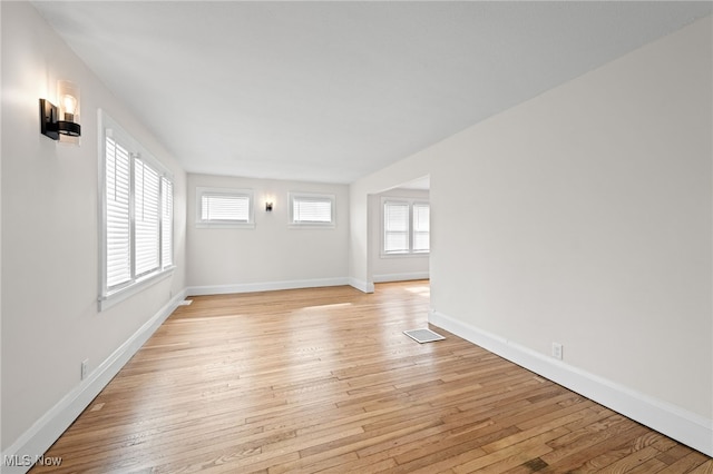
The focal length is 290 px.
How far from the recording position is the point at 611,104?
217cm

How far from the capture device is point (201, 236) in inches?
239

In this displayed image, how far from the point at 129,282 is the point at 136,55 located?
211cm

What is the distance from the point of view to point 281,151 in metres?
4.42

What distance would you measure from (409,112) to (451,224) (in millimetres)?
1510

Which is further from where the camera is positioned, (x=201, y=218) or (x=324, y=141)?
(x=201, y=218)

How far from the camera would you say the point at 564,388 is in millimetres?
2445

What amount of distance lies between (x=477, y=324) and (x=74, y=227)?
150 inches

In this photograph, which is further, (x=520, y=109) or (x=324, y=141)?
(x=324, y=141)

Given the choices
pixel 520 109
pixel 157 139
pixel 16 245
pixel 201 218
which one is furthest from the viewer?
pixel 201 218

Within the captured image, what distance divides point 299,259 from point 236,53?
5148mm

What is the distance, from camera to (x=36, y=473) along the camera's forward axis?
60.7 inches

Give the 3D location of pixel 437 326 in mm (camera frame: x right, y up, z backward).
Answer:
(1123, -1247, -4062)

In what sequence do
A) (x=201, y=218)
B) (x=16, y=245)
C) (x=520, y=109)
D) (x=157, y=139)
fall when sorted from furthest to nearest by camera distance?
(x=201, y=218) → (x=157, y=139) → (x=520, y=109) → (x=16, y=245)

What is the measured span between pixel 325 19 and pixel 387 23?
0.37 metres

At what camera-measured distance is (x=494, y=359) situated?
3.02m

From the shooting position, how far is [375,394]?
236cm

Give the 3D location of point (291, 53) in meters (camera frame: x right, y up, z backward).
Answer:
(-0.46, 1.29, -2.06)

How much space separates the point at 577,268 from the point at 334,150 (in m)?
3.31

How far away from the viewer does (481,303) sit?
3334 mm

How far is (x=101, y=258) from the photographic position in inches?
93.1

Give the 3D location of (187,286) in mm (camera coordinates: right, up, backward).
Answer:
(-3437, -1010, -5949)

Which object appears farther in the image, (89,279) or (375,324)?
(375,324)
